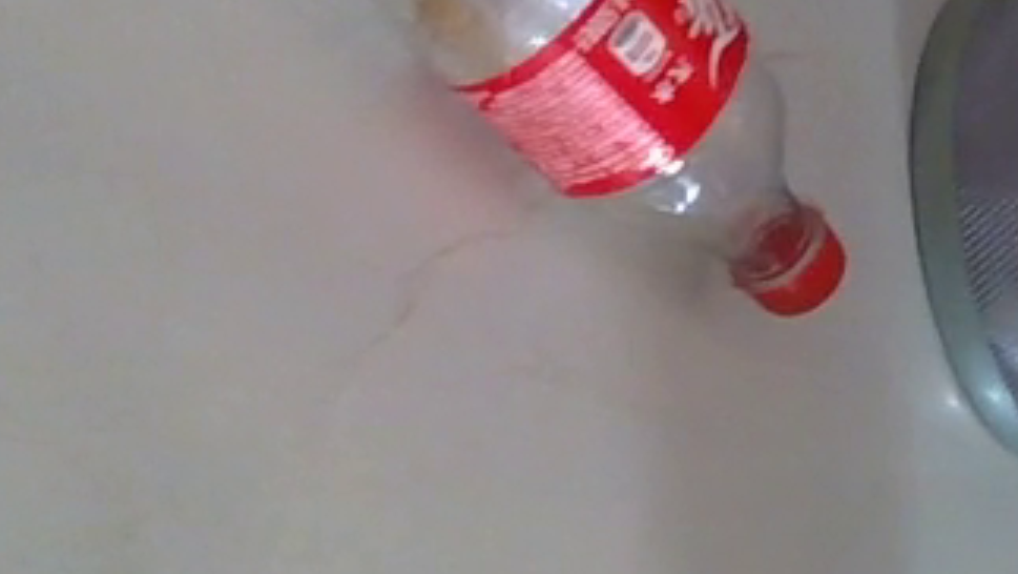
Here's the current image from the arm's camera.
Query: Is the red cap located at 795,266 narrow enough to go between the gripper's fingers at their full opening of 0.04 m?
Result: yes
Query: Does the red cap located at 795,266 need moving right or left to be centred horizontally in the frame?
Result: left
